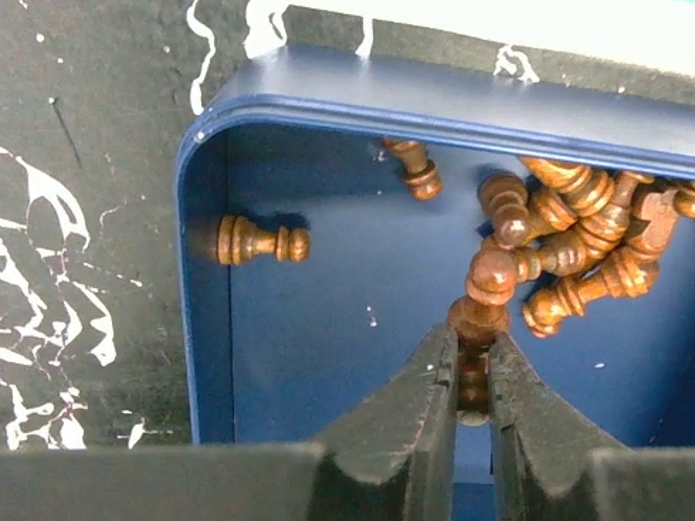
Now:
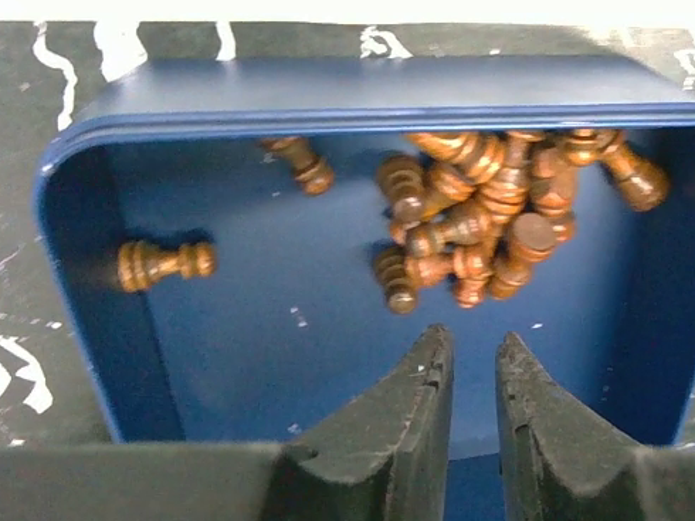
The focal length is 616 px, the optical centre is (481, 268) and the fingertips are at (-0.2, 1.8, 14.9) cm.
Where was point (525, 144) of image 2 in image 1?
[634, 184]
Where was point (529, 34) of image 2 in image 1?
[658, 79]
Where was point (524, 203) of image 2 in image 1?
[618, 242]
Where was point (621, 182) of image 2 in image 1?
out of view
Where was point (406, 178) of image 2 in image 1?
[513, 199]
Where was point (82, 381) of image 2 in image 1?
[151, 343]
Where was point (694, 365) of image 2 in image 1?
out of view
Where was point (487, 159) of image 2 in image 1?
[596, 194]
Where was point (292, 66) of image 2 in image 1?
[426, 71]
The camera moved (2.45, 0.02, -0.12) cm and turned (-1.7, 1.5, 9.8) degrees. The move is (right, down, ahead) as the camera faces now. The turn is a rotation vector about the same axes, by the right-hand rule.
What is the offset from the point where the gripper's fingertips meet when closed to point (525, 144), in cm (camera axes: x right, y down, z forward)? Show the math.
In image 1: (634, 184)
Lens distortion: small
With the camera's turn undone = (634, 184) rotated by (1.7, -1.5, -9.8) degrees = (600, 142)
Disparity in x = 600 − 525 = 75 px
Pixels from centre = 600 − 481 = 119 px
Depth = (focal length × move right − pixels from centre × move ahead) / disparity = (616 × 2.45 − 119 × (-0.12)) / 75 = (1509.2 − (-14.28)) / 75 = 1523.48 / 75 = 20.3 cm
Right of the camera = (x − centre x) × depth / focal length = (525 − 481) × 20.3 / 616 = 1.5 cm
Down from the camera = (y − centre y) × depth / focal length = (144 − 268) × 20.3 / 616 = -4.1 cm
From the fingertips = (right, down, depth) − fingertips = (1.5, -4.1, 20.3) − (-0.2, 1.8, 14.9) = (1.7, -5.9, 5.4) cm
Would the fingertips close on that exact spot? no
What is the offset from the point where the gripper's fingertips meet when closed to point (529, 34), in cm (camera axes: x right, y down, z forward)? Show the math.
In image 1: (658, 79)
Lens distortion: small
With the camera's turn undone = (658, 79) rotated by (1.7, -1.5, -9.8) degrees = (606, 34)
Disparity in x = 606 − 529 = 77 px
Pixels from centre = 606 − 481 = 125 px
Depth = (focal length × move right − pixels from centre × move ahead) / disparity = (616 × 2.45 − 125 × (-0.12)) / 77 = (1509.2 − (-15)) / 77 = 1524.2 / 77 = 19.8 cm
Right of the camera = (x − centre x) × depth / focal length = (529 − 481) × 19.8 / 616 = 1.5 cm
Down from the camera = (y − centre y) × depth / focal length = (34 − 268) × 19.8 / 616 = -7.5 cm
From the fingertips = (right, down, depth) − fingertips = (1.5, -7.5, 19.8) − (-0.2, 1.8, 14.9) = (1.7, -9.3, 4.9) cm
Would the fingertips close on that exact spot? no
